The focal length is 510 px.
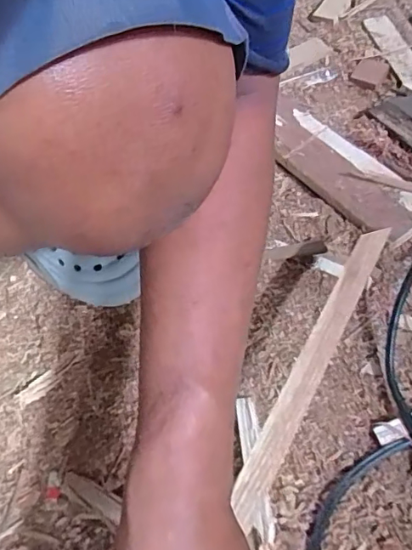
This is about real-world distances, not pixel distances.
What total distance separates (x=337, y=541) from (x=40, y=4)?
1.342 feet

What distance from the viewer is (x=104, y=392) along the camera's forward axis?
480mm

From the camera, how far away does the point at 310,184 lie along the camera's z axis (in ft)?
1.924

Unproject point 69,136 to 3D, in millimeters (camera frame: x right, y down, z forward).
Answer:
(-40, -41, 144)

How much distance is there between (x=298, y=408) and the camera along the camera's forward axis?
389mm

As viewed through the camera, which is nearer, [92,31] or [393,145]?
[92,31]

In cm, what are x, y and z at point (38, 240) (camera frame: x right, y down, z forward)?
(-6.6, -1.4, 20.3)

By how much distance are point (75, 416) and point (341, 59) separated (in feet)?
1.902

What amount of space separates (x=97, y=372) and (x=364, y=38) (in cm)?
60.2

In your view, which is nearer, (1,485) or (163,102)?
(163,102)

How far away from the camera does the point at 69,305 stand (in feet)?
1.699

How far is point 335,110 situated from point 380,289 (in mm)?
278

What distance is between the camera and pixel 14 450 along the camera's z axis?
462 mm

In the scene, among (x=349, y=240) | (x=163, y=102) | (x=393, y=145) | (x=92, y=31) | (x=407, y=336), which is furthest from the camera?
(x=393, y=145)

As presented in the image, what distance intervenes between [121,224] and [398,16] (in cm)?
76.8

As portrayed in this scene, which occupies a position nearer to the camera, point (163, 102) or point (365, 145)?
point (163, 102)

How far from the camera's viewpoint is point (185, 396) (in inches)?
11.40

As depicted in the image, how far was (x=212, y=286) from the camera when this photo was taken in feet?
0.988

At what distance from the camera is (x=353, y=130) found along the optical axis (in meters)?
0.630

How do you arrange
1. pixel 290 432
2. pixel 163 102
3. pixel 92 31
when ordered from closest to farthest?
pixel 92 31 < pixel 163 102 < pixel 290 432

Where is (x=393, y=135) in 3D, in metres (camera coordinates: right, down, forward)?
(0.228, -0.171, 0.610)

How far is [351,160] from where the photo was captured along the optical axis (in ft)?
1.903

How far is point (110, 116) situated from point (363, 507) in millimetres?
382
